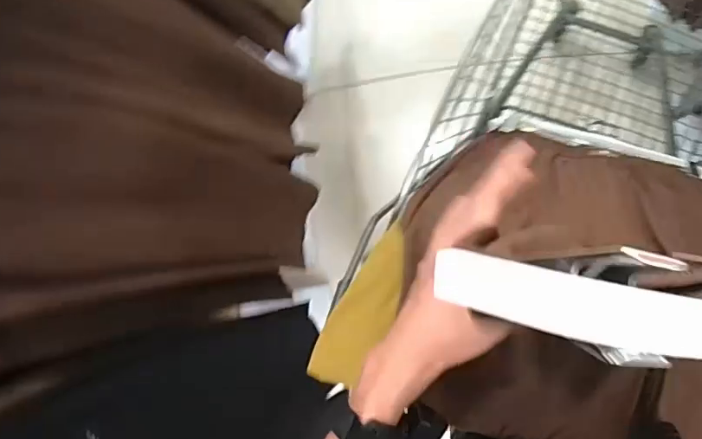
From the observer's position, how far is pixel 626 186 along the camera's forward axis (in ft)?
2.12

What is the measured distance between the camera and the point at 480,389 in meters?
0.44

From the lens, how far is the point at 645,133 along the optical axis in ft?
2.76

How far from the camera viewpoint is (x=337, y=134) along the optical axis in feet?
4.88

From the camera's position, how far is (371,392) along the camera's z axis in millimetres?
343

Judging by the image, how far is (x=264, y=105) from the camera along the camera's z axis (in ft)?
3.10
